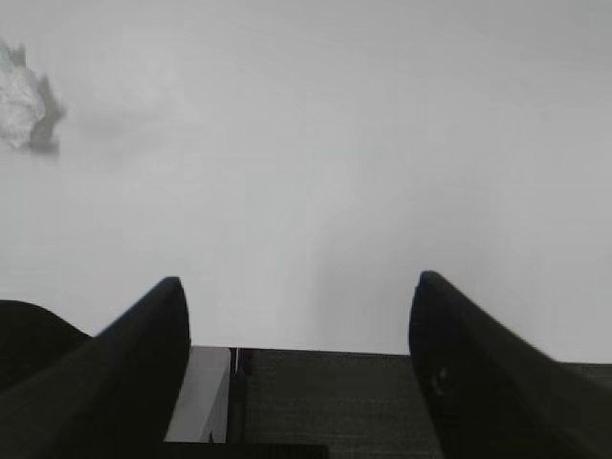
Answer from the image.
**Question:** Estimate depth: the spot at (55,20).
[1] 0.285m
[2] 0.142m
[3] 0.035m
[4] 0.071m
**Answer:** 1

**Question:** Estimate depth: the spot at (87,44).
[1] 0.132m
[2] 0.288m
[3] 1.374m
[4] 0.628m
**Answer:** 2

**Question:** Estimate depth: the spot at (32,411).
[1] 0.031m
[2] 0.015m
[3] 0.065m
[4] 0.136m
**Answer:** 3

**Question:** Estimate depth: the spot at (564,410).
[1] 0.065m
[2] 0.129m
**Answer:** 1

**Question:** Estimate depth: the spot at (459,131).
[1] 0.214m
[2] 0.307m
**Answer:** 2

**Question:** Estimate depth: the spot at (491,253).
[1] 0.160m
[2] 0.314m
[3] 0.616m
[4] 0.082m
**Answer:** 2

